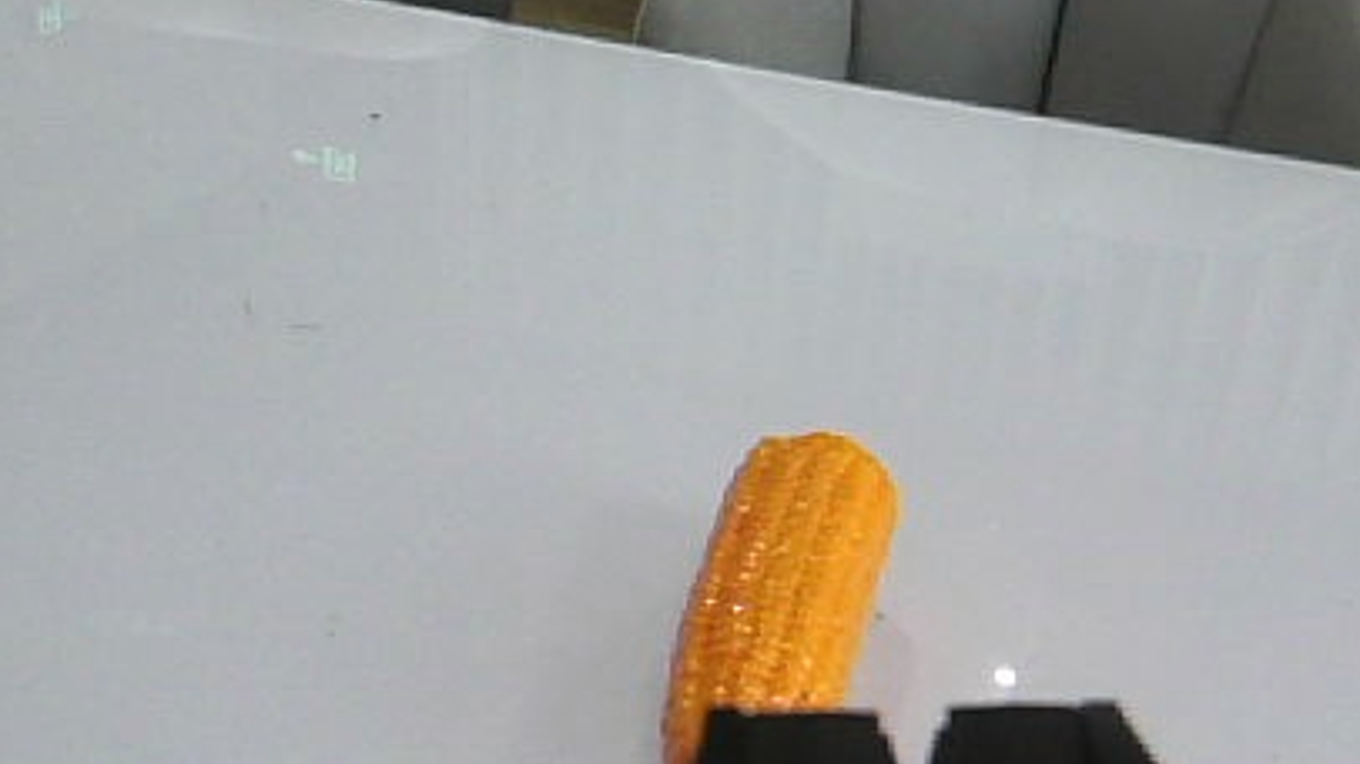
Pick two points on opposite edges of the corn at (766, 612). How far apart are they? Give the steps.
Physical span ≈ 4.4 cm
Endpoints: (691, 588), (866, 644)
Span in the image = √((866 - 691)² + (644 - 588)²) = 184 px
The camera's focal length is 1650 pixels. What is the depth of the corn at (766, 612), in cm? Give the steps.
Distance from the camera = focal length · physical span / span in the image = 1650 · 4.4 / 184 = 39.5 cm
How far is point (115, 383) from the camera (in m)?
0.500
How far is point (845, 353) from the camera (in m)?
0.594
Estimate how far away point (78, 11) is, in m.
0.817
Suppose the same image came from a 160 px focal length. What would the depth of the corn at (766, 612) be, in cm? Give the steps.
Distance from the camera = focal length · physical span / span in the image = 160 · 4.4 / 184 = 3.8 cm
